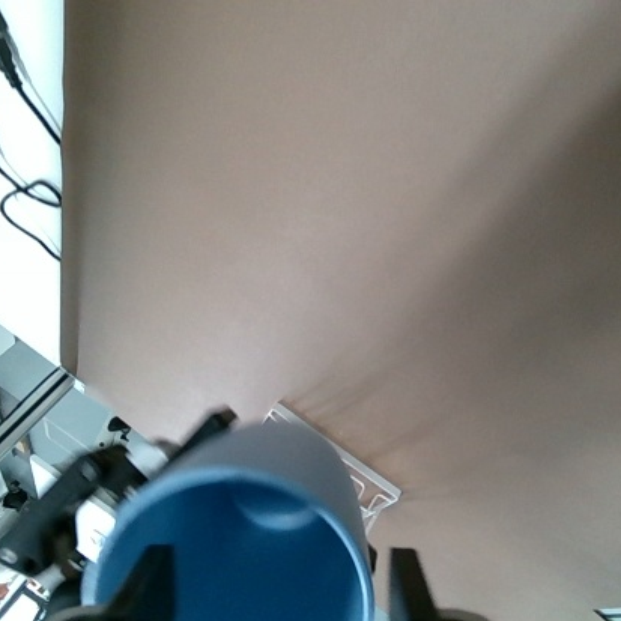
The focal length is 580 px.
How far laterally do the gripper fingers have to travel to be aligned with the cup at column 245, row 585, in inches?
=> 0.6 inches to the left
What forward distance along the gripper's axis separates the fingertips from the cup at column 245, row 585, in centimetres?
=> 4.2 centimetres
